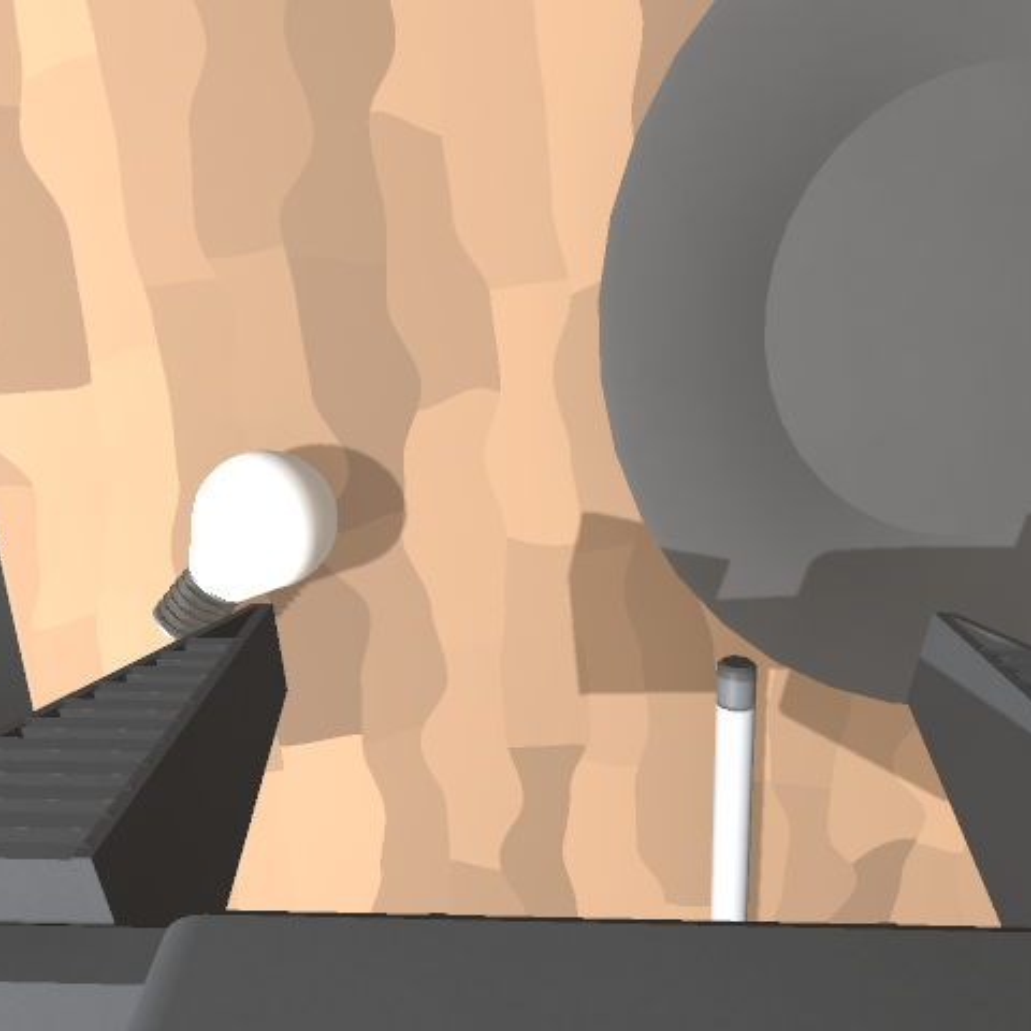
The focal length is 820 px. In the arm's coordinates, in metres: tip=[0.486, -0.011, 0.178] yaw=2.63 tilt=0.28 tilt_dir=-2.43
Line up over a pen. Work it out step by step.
Pen: at (733, 787)
Spot straight below the gripper: (536, 516)
Offset right in the picture ~ 0.051 m
Offset up in the picture ~ -0.069 m
Picture right, in the arm's axes = (cos(yaw), sin(yaw)) = (cos(2.63), sin(2.63)) = (-0.872, 0.490)
Picture up, in the arm's axes = (-sin(yaw), cos(yaw)) = (-0.490, -0.872)
Move = offset right * picture right + offset up * picture up = 0.051 * (-0.872, 0.490) + (-0.069) * (-0.490, -0.872) = (-0.011, 0.085) m
Goal = tip + move = (0.486, -0.011) + (-0.011, 0.085) = (0.475, 0.074) m
Length of the move = sqrt((-0.011)**2 + 0.085**2) = 0.086 m
Lined up already (within 0.02 m)? 0.086 >= 0.02, so no
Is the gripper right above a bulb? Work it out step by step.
Bulb: at (250, 538)
Spot straight below the gripper: (536, 516)
Offset right in the picture ~ -0.059 m
Offset up in the picture ~ 0.003 m
Picture right, in the arm's axes = (cos(yaw), sin(yaw)) = (cos(2.63), sin(2.63)) = (-0.872, 0.490)
Picture up, in the arm's axes = (-sin(yaw), cos(yaw)) = (-0.490, -0.872)
Move = offset right * picture right + offset up * picture up = -0.059 * (-0.872, 0.490) + 0.003 * (-0.490, -0.872) = (0.050, -0.032) m
Goal = tip + move = (0.486, -0.011) + (0.050, -0.032) = (0.536, -0.043) m
Length of the move = sqrt(0.050**2 + (-0.032)**2) = 0.059 m
Lined up (within 0.02 m)? 0.059 >= 0.02, so no
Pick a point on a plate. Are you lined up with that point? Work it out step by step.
Plate: at (916, 327)
Spot straight below the gripper: (536, 516)
Offset right in the picture ~ 0.086 m
Offset up in the picture ~ 0.045 m
Picture right, in the arm's axes = (cos(yaw), sin(yaw)) = (cos(2.63), sin(2.63)) = (-0.872, 0.490)
Picture up, in the arm's axes = (-sin(yaw), cos(yaw)) = (-0.490, -0.872)
Move = offset right * picture right + offset up * picture up = 0.086 * (-0.872, 0.490) + 0.045 * (-0.490, -0.872) = (-0.097, 0.003) m
Goal = tip + move = (0.486, -0.011) + (-0.097, 0.003) = (0.389, -0.008) m
Length of the move = sqrt((-0.097)**2 + 0.003**2) = 0.097 m
Lined up (within 0.02 m)? 0.097 >= 0.02, so no
